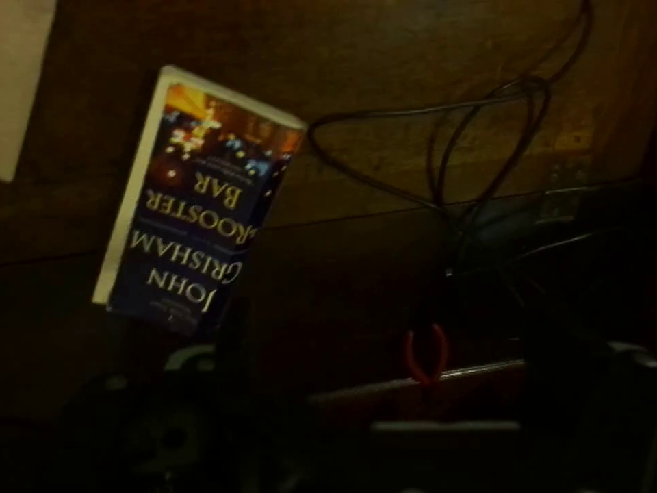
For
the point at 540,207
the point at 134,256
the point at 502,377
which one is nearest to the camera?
the point at 134,256

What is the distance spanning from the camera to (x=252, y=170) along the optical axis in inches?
13.73

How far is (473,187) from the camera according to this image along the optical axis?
45.1 centimetres

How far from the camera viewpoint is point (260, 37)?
0.340 meters

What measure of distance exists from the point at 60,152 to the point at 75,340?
178mm

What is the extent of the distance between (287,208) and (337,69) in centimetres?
11.6

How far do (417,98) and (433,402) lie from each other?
36.8 centimetres

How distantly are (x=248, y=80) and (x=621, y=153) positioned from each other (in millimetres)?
342

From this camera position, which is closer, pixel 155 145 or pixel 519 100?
pixel 155 145

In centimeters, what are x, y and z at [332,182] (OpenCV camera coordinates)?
(0.3, -5.2, 41.3)

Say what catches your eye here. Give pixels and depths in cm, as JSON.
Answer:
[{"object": "paperback book", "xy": [191, 206], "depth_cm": 35.8}]

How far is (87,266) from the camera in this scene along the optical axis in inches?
15.59

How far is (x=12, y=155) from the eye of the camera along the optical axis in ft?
1.106

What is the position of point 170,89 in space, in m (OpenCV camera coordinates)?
(-0.102, -0.102, 0.320)

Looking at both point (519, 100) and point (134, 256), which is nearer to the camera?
point (134, 256)

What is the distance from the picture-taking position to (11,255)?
0.376m

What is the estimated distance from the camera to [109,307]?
0.386 metres

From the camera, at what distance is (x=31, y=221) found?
366 millimetres
